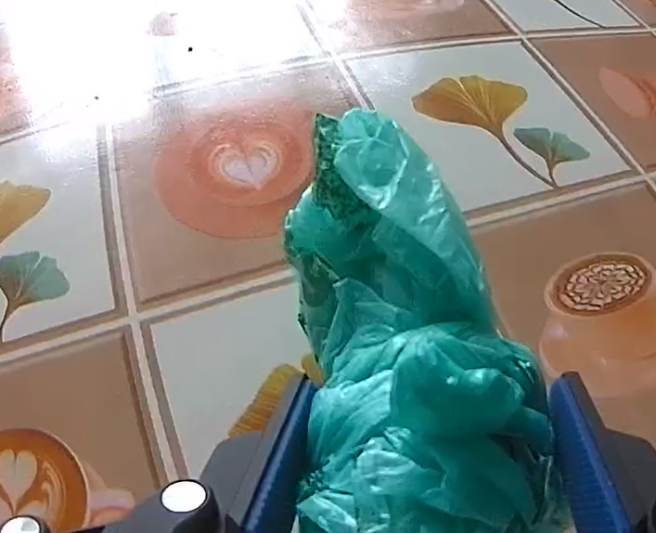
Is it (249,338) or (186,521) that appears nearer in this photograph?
(186,521)

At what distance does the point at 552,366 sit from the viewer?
0.156m

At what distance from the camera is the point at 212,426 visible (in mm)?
144

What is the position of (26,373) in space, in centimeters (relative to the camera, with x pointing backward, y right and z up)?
(-14.9, -8.9, -3.1)

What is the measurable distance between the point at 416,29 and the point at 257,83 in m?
0.085

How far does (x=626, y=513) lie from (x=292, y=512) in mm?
55

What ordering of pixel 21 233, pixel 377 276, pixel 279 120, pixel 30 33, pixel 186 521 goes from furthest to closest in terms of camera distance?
pixel 30 33 → pixel 279 120 → pixel 21 233 → pixel 377 276 → pixel 186 521

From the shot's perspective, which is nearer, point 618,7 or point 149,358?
point 149,358

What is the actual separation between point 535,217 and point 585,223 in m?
0.019

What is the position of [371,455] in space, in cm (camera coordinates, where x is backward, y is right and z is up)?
(-9.1, 0.7, -3.1)

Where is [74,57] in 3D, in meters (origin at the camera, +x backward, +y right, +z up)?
(-0.236, -0.121, 0.094)

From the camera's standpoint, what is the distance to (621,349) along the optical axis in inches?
6.25

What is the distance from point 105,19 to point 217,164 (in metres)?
0.128

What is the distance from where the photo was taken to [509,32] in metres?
0.258

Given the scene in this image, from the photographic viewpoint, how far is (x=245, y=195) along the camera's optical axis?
190 mm

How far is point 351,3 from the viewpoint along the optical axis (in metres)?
0.266

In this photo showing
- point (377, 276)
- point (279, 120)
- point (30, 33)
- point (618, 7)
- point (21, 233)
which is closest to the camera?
point (377, 276)

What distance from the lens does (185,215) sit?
184 millimetres

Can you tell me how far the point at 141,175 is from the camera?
19.4 cm

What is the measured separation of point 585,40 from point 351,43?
0.125 m

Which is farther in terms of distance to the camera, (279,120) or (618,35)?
(618,35)

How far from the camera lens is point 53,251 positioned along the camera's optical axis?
0.571 feet
